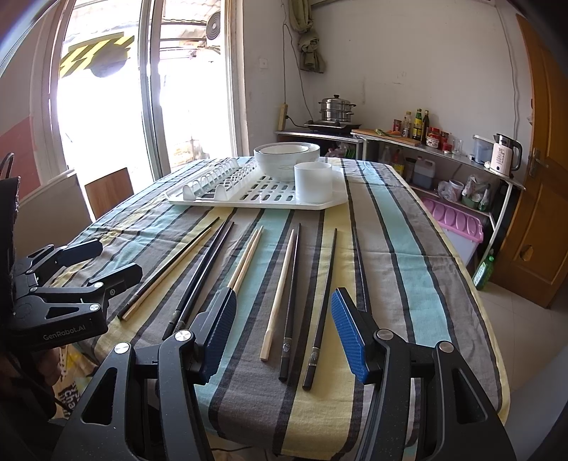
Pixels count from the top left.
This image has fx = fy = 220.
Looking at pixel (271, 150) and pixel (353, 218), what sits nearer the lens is pixel (353, 218).
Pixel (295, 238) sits 12.2 inches from the camera.
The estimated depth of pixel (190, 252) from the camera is 11.3 inches.
